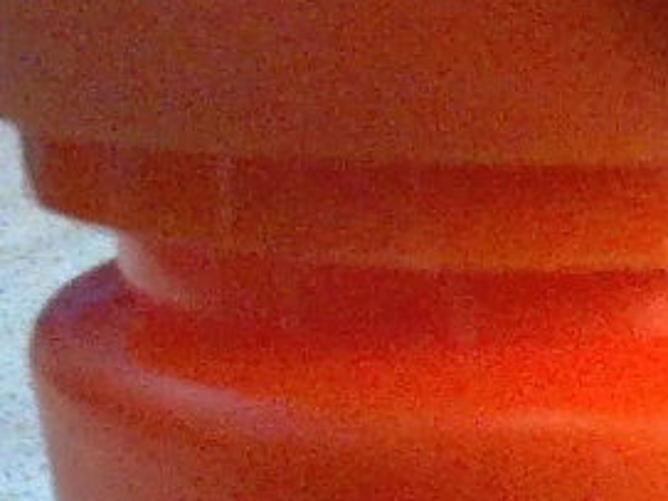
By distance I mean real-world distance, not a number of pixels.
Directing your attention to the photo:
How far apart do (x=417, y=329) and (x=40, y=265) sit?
507 millimetres

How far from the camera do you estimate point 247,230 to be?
4.7cm

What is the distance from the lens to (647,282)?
0.04 meters

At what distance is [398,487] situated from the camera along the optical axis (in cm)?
4.1

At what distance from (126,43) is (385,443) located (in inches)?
0.83

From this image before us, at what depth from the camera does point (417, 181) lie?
4.3 cm

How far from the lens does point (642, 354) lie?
0.04 m

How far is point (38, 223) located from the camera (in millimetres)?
566

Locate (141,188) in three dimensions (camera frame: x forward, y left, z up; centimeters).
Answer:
(5.0, 0.9, 0.3)

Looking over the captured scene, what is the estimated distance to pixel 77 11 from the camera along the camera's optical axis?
0.05 m

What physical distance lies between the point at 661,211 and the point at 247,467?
22 mm

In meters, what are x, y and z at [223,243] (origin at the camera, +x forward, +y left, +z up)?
(0.048, 0.005, 0.000)

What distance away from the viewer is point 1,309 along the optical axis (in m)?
0.49

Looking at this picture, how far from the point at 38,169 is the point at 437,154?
0.03 meters

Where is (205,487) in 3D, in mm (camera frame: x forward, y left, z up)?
(45, 6, -11)

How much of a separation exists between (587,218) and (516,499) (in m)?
0.01

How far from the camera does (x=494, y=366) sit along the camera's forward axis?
0.139 ft

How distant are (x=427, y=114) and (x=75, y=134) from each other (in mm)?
19
